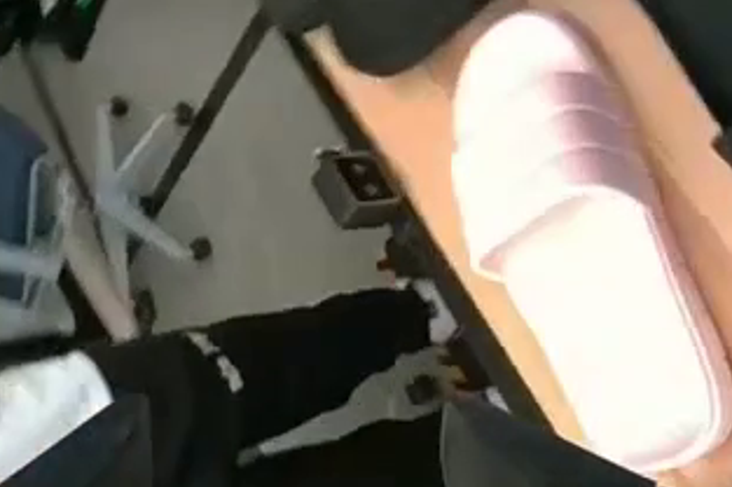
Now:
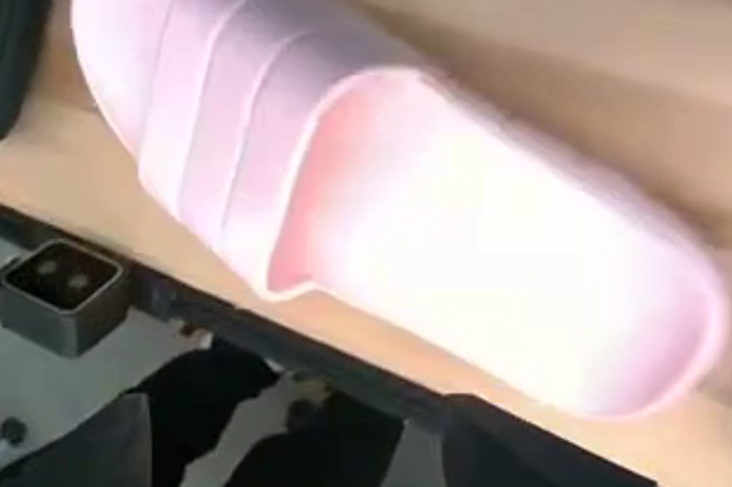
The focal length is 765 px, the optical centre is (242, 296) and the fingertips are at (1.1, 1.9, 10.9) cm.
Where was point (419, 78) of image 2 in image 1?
[642, 211]
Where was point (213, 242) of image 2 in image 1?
[466, 221]
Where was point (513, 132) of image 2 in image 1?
[674, 272]
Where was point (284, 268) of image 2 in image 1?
[494, 259]
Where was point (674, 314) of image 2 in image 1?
[685, 430]
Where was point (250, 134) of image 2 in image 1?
[528, 178]
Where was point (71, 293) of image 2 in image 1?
[363, 193]
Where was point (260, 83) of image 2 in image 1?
[553, 156]
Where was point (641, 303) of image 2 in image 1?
[673, 413]
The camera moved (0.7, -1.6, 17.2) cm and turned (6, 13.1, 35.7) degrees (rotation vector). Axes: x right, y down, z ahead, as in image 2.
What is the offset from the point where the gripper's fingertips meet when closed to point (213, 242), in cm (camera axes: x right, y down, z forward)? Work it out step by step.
In image 1: (466, 221)
Lens distortion: small
Without the rotation = (466, 221) rotated by (-6, -13.1, -35.7) degrees = (237, 238)
Parallax in x = 237 − 213 = 24 px
Pixels from centre = 237 − 242 = -5 px
Depth = (focal length × move right − pixels from centre × move ahead) ÷ parallax = (765 × 0.7 − (-5) × 17.2) ÷ 24 = (535.5 − (-86)) ÷ 24 = 621.5 ÷ 24 = 25.9 cm
Right of the camera = (x − centre x) × depth ÷ focal length = (213 − 242) × 25.9 ÷ 765 = -1.0 cm
Down from the camera = (y − centre y) × depth ÷ focal length = (242 − 296) × 25.9 ÷ 765 = -1.8 cm
From the fingertips = (right, down, depth) − fingertips = (-1.0, -1.8, 25.9) − (1.1, 1.9, 10.9) = (-2.1, -3.7, 15.0) cm
Between the fingers? no
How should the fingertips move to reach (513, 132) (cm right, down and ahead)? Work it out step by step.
In image 1: (674, 272)
Lens distortion: small
Without the rotation = (674, 272) rotated by (-6, -13.1, -35.7) degrees = (412, 172)
Parallax in x = 412 − 513 = -101 px
Pixels from centre = 412 − 242 = 170 px
Depth = (focal length × move right − pixels from centre × move ahead) ÷ parallax = (765 × 0.7 − 170 × 17.2) ÷ (-101) = (535.5 − 2924) ÷ (-101) = -2388.5 ÷ (-101) = 23.6 cm
Right of the camera = (x − centre x) × depth ÷ focal length = (513 − 242) × 23.6 ÷ 765 = 8.4 cm
Down from the camera = (y − centre y) × depth ÷ focal length = (132 − 296) × 23.6 ÷ 765 = -5.1 cm
From the fingertips = (right, down, depth) − fingertips = (8.4, -5.1, 23.6) − (1.1, 1.9, 10.9) = (7.3, -7.0, 12.7) cm
Between the fingers? no
